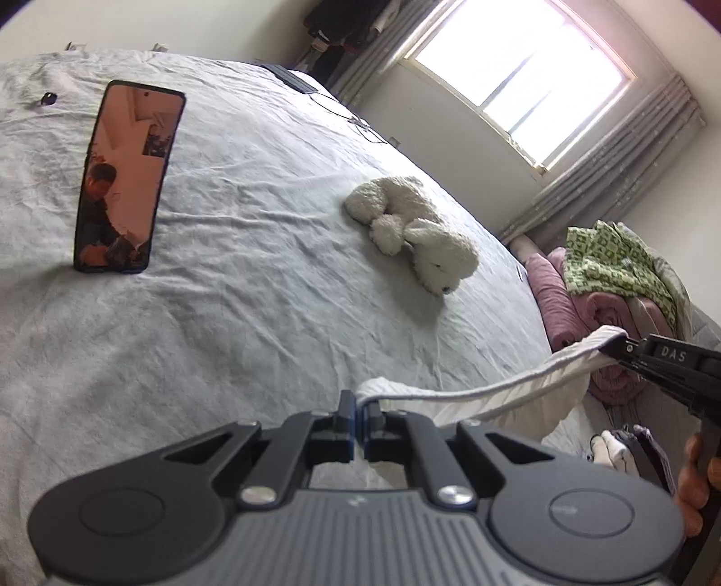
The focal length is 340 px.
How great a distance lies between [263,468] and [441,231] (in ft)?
1.821

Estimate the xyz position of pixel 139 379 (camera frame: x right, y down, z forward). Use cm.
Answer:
(-15.6, 4.4, 20.5)

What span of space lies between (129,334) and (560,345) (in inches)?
44.19

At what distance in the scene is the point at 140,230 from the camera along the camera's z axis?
24.4cm

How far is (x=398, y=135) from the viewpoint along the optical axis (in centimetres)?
227.0

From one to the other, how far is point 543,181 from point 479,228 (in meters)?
1.286

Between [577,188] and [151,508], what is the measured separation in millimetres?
2652

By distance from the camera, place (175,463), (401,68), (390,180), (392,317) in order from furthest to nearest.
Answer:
(401,68), (390,180), (392,317), (175,463)

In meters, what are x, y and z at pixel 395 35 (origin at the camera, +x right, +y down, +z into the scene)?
(0.278, -1.987, 1.743)

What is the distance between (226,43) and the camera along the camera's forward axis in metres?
1.359

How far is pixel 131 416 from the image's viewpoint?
0.186 metres

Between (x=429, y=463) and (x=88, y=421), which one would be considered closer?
(x=429, y=463)

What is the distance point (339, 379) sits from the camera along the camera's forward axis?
1.088 feet

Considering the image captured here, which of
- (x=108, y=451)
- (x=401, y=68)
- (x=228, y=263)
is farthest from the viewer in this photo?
(x=401, y=68)

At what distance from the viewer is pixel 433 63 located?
201.2 cm

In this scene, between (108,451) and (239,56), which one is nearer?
(108,451)

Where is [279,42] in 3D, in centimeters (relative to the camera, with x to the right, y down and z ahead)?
(-52.2, -187.5, 167.6)

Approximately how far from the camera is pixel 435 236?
0.556m

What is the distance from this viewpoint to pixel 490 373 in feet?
1.838

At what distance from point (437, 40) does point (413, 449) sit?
2900 mm

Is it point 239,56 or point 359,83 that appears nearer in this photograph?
point 239,56

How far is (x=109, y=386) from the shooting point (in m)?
0.185

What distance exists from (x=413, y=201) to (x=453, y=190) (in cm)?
196.4
